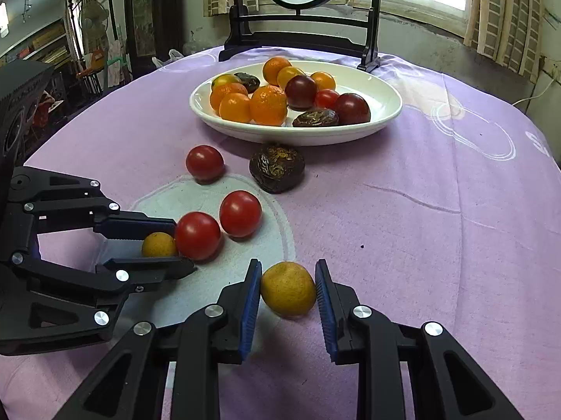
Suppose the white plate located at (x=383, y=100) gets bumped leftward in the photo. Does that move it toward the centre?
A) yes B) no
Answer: A
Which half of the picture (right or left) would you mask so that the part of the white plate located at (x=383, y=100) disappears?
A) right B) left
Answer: A
